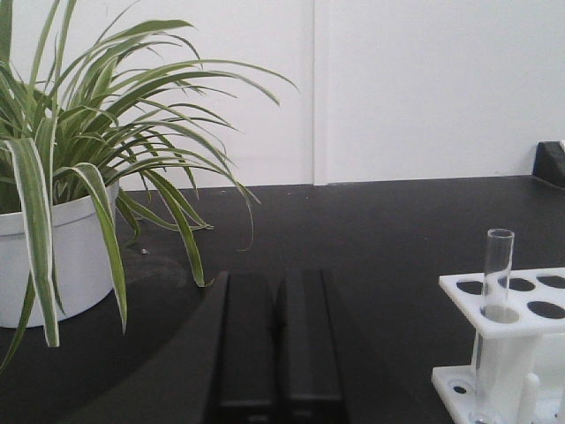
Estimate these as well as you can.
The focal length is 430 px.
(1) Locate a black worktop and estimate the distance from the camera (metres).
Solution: <380, 230>, 0.651 m
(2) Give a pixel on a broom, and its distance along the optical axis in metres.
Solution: I can't see the broom here.
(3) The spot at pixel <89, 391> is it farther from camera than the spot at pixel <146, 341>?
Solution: No.
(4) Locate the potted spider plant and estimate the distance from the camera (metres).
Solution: <80, 177>, 0.351 m
